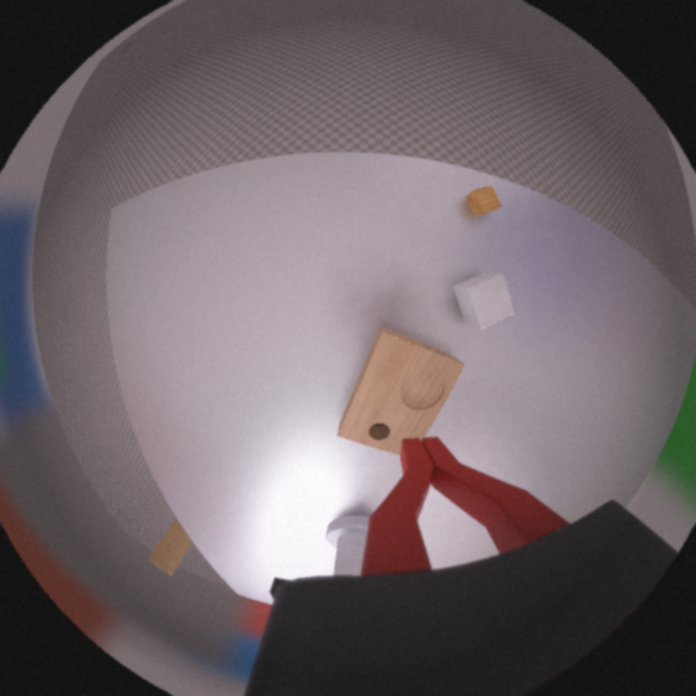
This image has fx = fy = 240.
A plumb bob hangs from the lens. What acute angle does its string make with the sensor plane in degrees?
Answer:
75
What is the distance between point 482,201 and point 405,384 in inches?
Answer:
7.0
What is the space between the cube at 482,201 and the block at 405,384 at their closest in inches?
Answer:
5.2
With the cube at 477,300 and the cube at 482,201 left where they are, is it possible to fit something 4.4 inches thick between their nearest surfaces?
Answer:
No
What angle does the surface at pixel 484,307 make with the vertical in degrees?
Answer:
89
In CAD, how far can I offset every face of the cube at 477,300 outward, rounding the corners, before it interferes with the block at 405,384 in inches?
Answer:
1.3
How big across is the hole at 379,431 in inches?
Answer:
0.8
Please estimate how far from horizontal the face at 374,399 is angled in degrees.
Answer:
0
